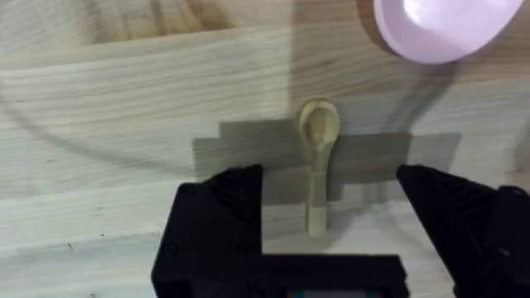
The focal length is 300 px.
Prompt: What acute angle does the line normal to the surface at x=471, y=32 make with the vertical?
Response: 27 deg

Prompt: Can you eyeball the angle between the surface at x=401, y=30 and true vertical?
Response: 59 deg

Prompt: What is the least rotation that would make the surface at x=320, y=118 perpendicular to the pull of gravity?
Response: 7 deg

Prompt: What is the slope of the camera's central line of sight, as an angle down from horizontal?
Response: 61 deg

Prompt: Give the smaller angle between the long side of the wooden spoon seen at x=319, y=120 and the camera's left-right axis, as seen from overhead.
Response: 89 deg

